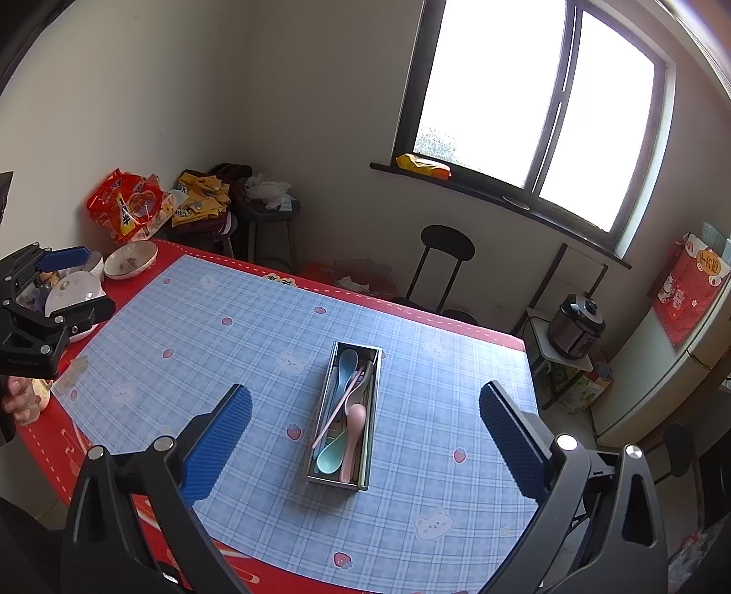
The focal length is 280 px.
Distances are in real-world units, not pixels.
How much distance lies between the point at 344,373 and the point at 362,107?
113.8cm

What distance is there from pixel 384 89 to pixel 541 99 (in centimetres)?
77.0

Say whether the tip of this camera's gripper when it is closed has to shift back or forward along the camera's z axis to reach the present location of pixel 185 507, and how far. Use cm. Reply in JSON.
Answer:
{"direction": "back", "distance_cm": 8.7}

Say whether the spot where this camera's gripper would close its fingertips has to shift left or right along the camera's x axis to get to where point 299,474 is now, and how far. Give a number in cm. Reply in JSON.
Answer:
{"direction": "left", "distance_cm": 10.3}

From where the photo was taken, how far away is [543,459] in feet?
0.20

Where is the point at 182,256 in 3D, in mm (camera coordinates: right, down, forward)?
(-577, -151, 752)

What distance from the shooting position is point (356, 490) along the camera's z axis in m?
0.37

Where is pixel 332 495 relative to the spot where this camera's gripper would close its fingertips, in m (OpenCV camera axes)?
(-0.049, 0.258, 0.230)

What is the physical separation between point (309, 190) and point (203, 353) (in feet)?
3.45

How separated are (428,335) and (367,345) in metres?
0.16

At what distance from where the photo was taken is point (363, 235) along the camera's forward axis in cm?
140.3

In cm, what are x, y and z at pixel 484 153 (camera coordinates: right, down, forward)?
(59.2, -73.8, 115.0)

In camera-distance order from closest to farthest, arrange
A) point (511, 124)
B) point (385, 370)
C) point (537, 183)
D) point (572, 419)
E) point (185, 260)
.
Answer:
point (385, 370) → point (185, 260) → point (511, 124) → point (537, 183) → point (572, 419)

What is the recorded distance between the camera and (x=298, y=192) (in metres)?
1.33

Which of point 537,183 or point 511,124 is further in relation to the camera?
point 537,183

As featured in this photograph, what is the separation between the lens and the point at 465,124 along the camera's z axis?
1.08 metres

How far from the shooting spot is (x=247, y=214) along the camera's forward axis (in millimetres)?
1110

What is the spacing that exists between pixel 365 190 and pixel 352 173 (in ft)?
0.33

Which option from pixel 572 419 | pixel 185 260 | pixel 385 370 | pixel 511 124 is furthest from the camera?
pixel 572 419

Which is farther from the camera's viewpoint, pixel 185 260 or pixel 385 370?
pixel 185 260

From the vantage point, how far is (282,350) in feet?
1.85

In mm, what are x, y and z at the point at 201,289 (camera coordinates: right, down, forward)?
(-429, -37, 656)

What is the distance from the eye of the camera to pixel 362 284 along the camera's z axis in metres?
1.46

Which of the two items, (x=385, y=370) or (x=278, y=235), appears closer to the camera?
(x=385, y=370)

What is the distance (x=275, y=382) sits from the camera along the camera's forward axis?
503 millimetres

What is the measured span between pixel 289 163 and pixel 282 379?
1.14m

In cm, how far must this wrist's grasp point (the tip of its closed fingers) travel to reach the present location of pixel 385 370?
45.5
